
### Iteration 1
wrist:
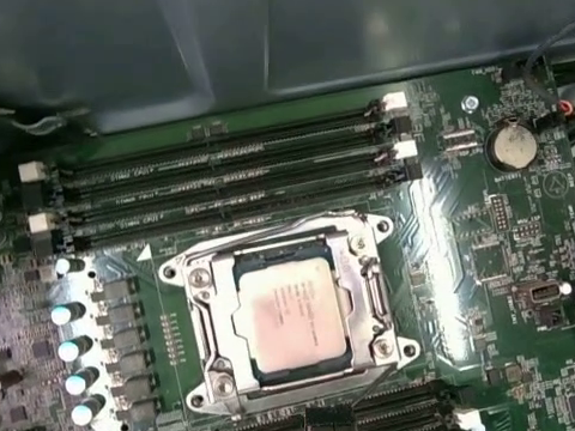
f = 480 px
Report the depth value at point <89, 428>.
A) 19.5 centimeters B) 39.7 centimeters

A)

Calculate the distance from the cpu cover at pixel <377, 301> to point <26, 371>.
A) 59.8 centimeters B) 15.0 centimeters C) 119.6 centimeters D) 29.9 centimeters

B)

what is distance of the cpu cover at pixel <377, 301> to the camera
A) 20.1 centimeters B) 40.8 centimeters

A)


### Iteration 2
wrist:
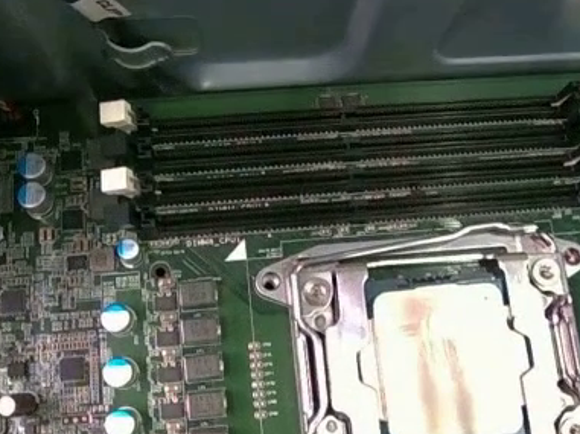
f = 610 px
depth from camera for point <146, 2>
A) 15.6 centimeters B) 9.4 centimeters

A)

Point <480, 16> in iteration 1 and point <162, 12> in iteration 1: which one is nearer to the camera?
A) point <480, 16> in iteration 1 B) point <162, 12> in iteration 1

B)

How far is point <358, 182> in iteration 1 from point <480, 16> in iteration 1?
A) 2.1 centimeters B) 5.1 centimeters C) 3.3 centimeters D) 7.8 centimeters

D)

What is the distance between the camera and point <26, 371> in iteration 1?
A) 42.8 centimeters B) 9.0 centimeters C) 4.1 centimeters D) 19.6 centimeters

D)

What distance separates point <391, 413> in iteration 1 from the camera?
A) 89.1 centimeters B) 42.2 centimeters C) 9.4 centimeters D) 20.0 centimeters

D)

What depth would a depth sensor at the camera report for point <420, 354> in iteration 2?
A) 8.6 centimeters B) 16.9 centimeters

B)

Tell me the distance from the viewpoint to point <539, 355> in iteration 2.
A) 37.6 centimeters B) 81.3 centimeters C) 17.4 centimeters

C)

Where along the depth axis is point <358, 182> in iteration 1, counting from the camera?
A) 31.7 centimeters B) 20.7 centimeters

B)

